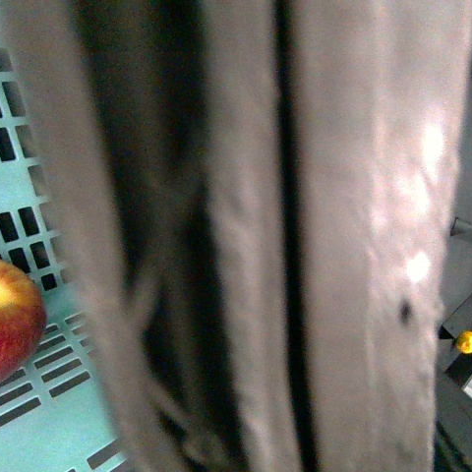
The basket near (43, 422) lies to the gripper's left.
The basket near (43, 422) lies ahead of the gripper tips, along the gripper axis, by 0.05 metres.
